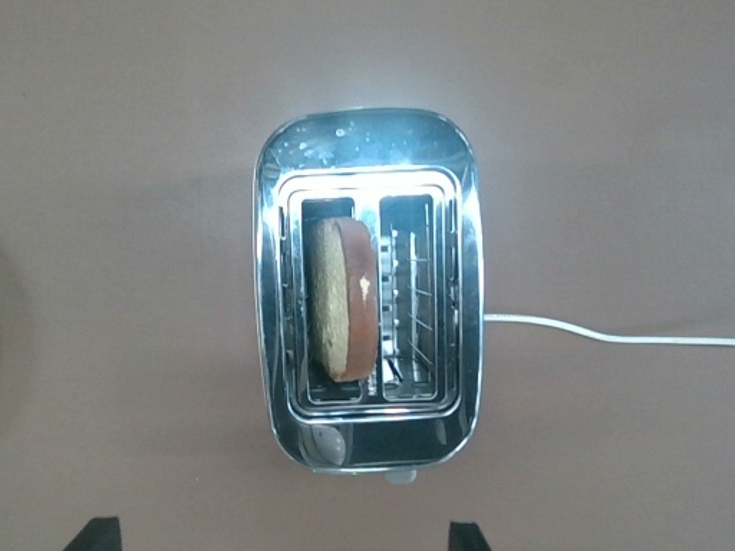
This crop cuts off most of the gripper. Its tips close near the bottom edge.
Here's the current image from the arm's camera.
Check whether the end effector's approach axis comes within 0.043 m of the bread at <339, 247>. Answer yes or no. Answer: no
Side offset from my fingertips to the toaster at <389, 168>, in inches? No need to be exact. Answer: 2 in right
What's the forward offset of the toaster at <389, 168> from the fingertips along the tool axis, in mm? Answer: roughly 218 mm
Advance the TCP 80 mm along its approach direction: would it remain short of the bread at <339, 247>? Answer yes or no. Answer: yes
